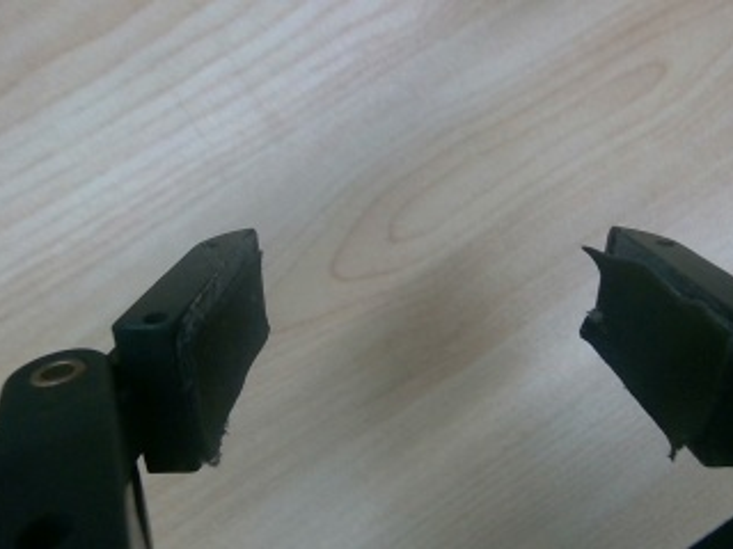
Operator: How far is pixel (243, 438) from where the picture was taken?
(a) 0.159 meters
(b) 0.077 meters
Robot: a
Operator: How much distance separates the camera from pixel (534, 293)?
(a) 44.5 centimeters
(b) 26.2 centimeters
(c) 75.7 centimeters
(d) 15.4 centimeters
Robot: d
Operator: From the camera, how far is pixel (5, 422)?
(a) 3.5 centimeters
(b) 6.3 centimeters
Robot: b
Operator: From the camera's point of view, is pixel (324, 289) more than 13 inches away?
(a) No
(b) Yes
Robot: a
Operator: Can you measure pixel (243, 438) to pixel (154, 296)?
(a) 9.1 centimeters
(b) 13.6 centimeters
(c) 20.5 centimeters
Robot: a
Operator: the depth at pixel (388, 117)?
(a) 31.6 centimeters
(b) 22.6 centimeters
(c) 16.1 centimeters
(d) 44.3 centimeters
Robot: c
